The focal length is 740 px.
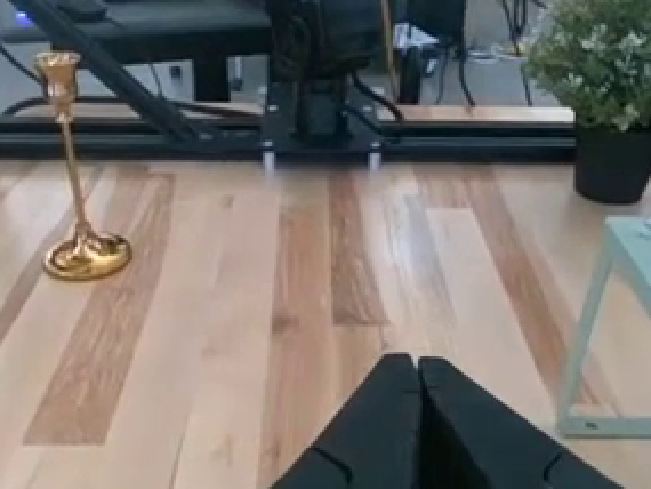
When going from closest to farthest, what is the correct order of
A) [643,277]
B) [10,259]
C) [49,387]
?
[643,277] < [49,387] < [10,259]

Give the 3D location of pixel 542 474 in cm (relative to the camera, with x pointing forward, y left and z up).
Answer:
(6.8, -2.0, -2.1)

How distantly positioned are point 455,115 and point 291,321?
429 mm

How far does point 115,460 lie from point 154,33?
0.699 metres

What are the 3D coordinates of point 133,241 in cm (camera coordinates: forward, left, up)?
(60.4, 15.4, 0.3)

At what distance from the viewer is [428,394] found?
0.091m

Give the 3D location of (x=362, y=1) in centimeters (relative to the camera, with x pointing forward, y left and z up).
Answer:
(68.2, -3.4, 22.2)

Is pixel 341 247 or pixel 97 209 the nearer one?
pixel 341 247

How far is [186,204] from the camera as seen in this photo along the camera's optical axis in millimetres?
664

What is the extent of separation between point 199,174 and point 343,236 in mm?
180

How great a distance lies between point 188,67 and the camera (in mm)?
1023

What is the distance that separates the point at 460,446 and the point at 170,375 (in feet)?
1.312

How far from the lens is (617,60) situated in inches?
22.74

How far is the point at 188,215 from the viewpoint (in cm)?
64.6

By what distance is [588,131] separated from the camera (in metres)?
0.648

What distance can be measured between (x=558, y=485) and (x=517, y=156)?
0.725m

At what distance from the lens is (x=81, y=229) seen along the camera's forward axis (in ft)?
1.884

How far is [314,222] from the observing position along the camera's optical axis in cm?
63.7

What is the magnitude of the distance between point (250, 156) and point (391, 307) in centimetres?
28.6

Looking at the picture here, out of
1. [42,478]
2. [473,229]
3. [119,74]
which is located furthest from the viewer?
[119,74]

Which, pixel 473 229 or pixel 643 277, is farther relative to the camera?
pixel 473 229

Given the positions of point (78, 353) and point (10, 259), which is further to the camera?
point (10, 259)

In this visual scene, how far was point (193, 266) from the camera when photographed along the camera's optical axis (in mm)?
573
